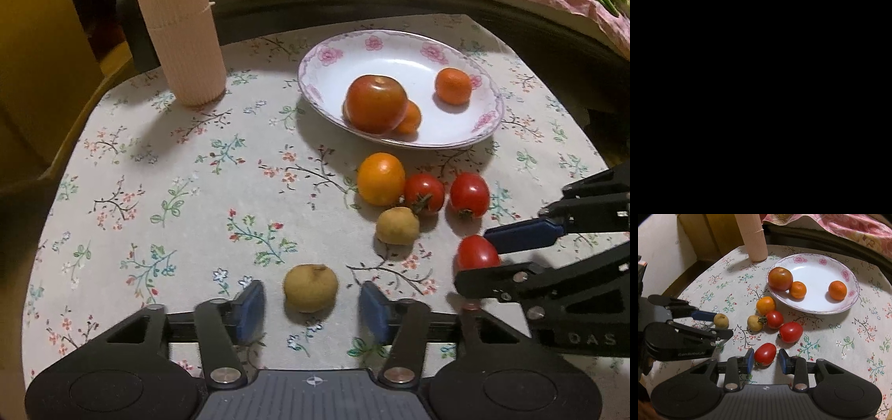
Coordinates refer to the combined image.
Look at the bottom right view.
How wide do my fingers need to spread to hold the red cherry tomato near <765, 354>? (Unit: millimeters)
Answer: 26 mm
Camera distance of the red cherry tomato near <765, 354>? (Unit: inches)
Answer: 5.9 in
